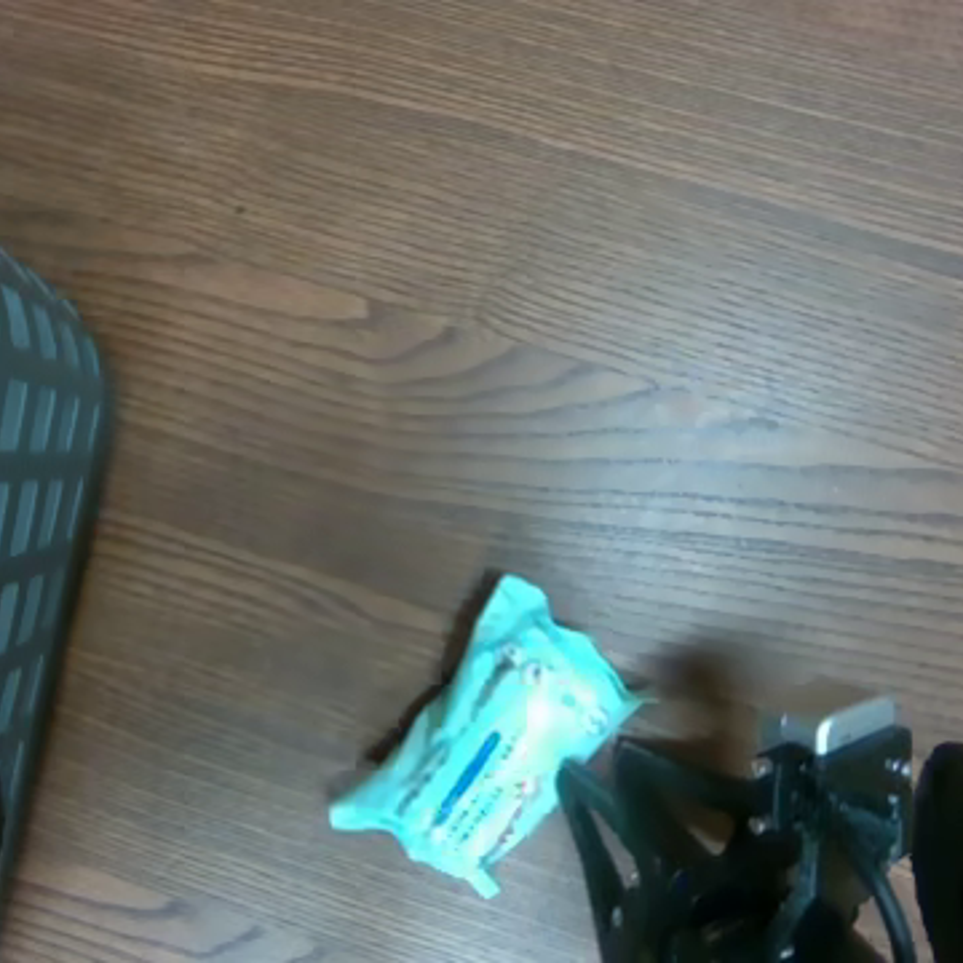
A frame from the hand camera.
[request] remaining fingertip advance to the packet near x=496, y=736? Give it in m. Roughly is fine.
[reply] about 0.20m
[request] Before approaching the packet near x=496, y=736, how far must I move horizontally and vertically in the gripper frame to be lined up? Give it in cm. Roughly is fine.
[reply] right 2cm; down 17cm
